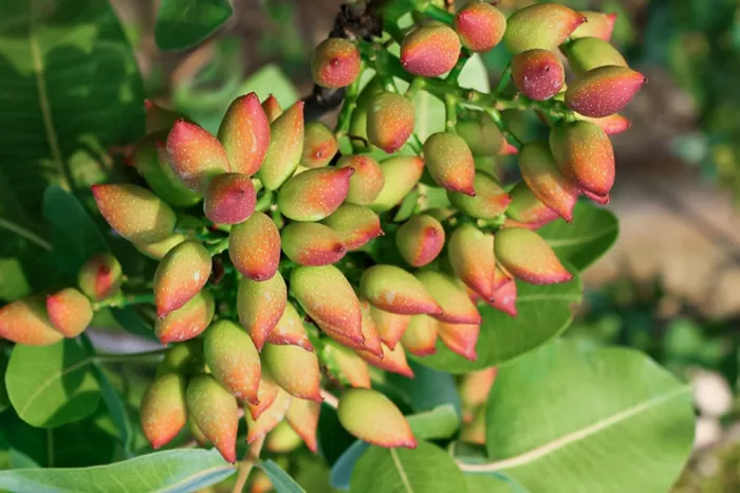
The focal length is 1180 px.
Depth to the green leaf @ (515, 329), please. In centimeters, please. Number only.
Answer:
32.2
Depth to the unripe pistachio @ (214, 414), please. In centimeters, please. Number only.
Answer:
26.6
